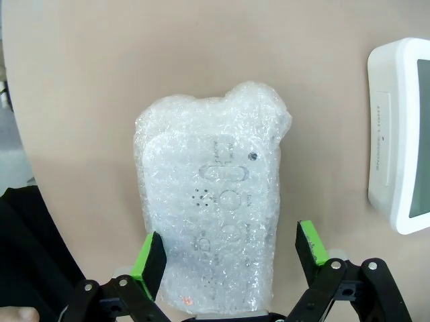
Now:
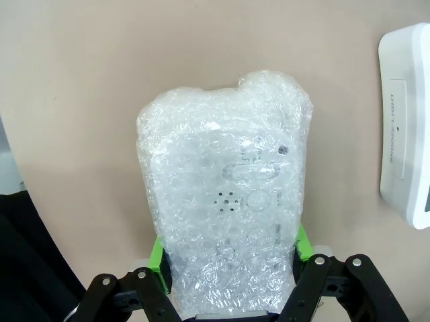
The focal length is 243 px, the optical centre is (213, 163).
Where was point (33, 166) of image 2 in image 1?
[43, 159]
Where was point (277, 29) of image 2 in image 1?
[272, 43]
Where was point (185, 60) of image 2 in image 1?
[188, 69]
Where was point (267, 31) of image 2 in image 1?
[263, 44]
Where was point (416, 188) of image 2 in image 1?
[398, 194]
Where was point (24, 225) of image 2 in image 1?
[29, 216]
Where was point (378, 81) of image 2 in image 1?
[367, 93]
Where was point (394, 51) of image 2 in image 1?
[382, 65]
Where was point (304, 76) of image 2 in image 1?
[296, 87]
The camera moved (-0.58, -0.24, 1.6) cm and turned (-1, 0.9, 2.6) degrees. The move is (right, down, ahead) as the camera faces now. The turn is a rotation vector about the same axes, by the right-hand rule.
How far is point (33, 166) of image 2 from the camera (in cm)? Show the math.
Same point in image 1: (43, 159)
Lens distortion: too large to triangulate
Depth ≈ 17.9 cm
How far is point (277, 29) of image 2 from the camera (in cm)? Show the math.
Same point in image 1: (272, 43)
Lens distortion: too large to triangulate
Depth ≈ 13.5 cm
